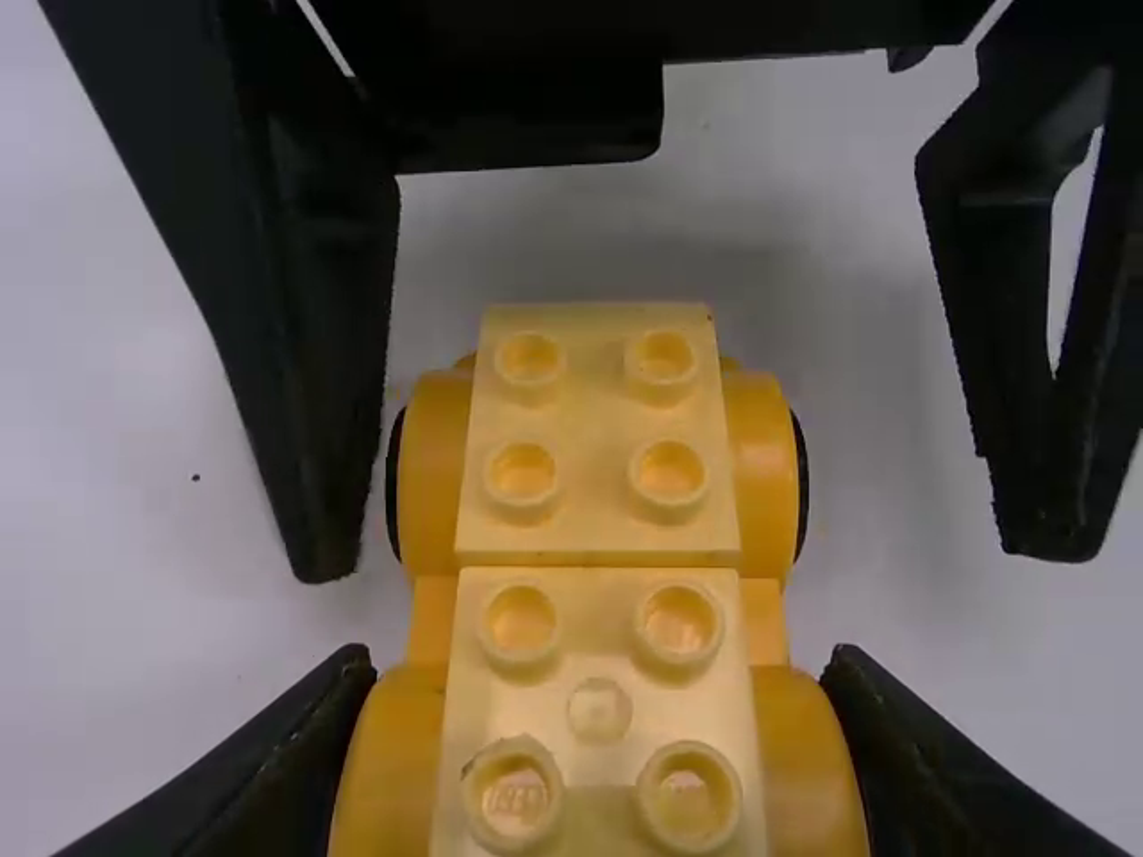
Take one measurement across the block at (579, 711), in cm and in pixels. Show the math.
Actual size ≈ 3.0 cm
Edge pixels: (445, 711), (752, 711)
Size in the image = 752 − 445 = 307 px
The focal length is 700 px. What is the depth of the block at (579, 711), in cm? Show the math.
Depth = focal length × actual size / size in the image = 700 × 3.0 / 307 = 6.8 cm
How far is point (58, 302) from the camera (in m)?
0.15
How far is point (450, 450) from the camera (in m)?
0.09
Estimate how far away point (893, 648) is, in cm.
11.1
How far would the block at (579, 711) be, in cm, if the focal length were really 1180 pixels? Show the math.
Depth = focal length × actual size / size in the image = 1180 × 3.0 / 307 = 11.5 cm
